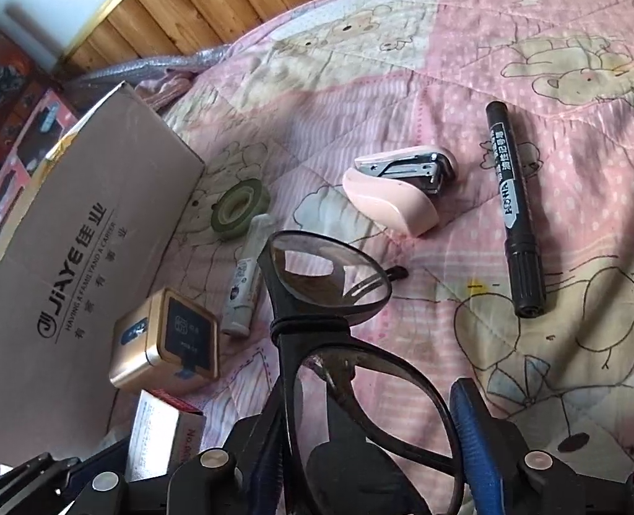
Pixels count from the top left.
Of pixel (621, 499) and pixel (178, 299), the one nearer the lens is pixel (621, 499).
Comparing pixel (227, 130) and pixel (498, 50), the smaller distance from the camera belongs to pixel (498, 50).
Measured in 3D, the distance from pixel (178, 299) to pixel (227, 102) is 30.5 cm.
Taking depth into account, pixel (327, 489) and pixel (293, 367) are 3.6 cm apart.
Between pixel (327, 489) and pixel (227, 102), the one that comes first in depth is pixel (327, 489).
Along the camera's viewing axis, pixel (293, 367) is 10.7 cm out.
